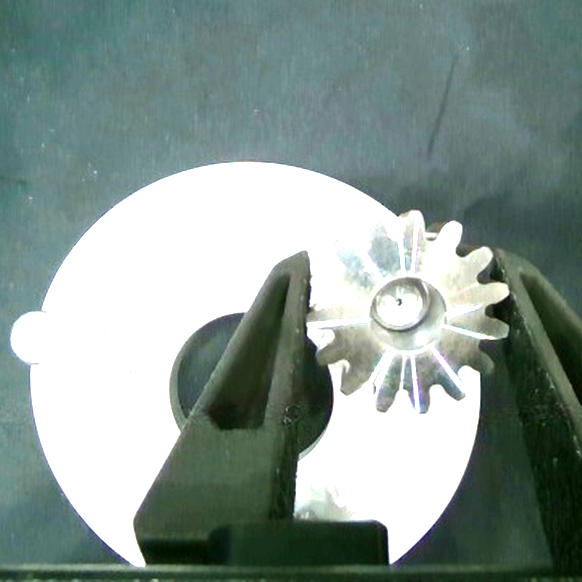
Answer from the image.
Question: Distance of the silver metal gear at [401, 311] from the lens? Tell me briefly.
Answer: I'd say 106 millimetres.

